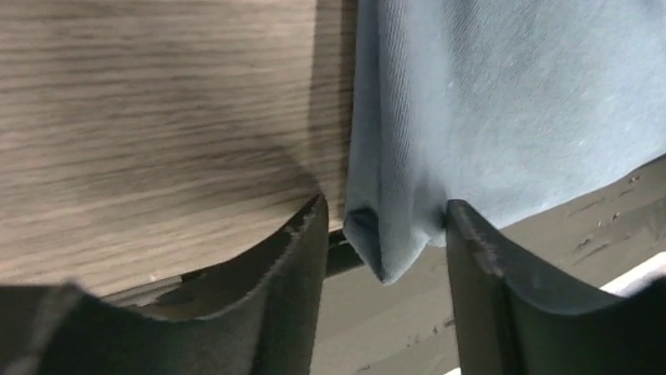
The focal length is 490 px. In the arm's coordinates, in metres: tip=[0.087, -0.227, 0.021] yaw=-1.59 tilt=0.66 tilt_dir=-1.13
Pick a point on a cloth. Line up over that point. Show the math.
Cloth: at (563, 0)
Going straight down, the gripper lands at: (388, 209)
Gap right in the image ≈ 0.072 m
Gap up in the image ≈ 0.050 m
Image right, in the arm's axes = (cos(yaw), sin(yaw)) = (cos(-1.59), sin(-1.59)) = (-0.019, -1.000)
Image up, in the arm's axes = (-sin(yaw), cos(yaw)) = (1.000, -0.019)
Move = gap right × image right + gap up × image up = 0.072 × (-0.019, -1.000) + 0.050 × (1.000, -0.019) = (0.049, -0.073) m
New position = tip + move = (0.087, -0.227) + (0.049, -0.073) = (0.136, -0.300) m
Length of the move = √(0.049² + (-0.073)²) = 0.088 m
Lined up already (within 0.02 m)? 0.088 ≥ 0.02, so no
